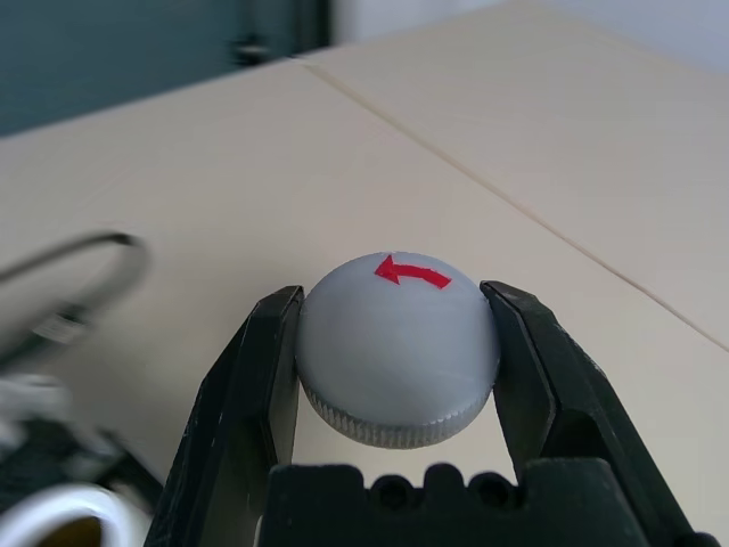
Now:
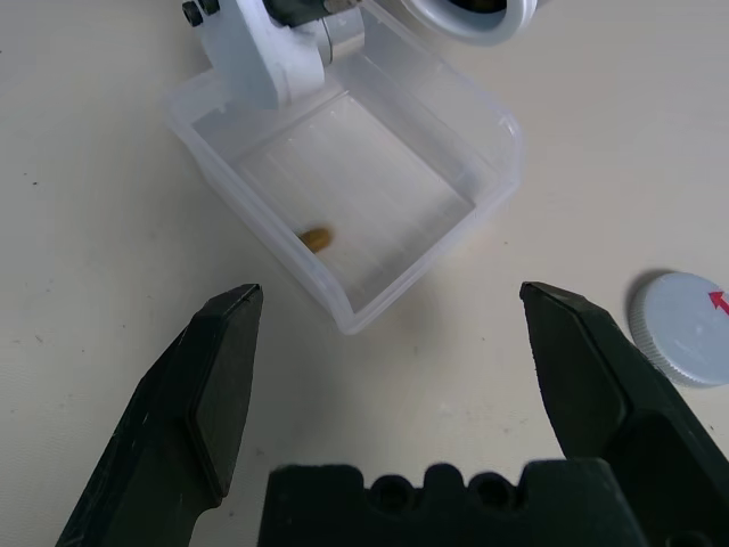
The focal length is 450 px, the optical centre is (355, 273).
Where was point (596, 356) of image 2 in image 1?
on the gripper
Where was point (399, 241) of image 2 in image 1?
out of view
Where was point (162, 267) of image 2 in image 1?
out of view
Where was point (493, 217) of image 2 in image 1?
out of view
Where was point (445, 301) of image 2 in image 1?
out of view
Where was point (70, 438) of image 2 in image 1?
out of view
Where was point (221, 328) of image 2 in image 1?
on the gripper
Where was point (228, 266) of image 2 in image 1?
out of view
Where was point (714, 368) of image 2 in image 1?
out of view
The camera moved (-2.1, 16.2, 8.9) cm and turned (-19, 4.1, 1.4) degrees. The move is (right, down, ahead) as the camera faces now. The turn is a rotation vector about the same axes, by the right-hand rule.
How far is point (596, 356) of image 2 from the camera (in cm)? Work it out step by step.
Match in image 1: it moves with the camera, so can't triangulate
Depth by eye ≈ 8.6 cm
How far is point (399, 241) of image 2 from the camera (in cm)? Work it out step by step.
Match in image 1: out of view, so can't triangulate
Depth by eye ≈ 19.1 cm
